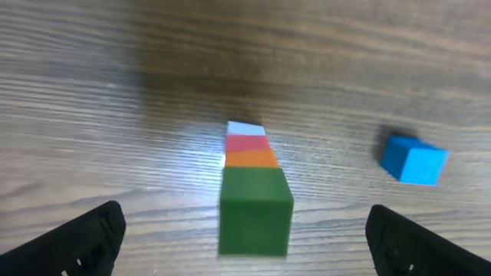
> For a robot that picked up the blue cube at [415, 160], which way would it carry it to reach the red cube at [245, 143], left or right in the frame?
Left
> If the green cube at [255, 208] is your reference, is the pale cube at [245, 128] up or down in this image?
Up
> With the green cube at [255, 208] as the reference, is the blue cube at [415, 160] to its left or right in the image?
Right
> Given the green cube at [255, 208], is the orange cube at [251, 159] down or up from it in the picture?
Up
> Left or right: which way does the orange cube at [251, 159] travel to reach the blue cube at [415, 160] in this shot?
Right
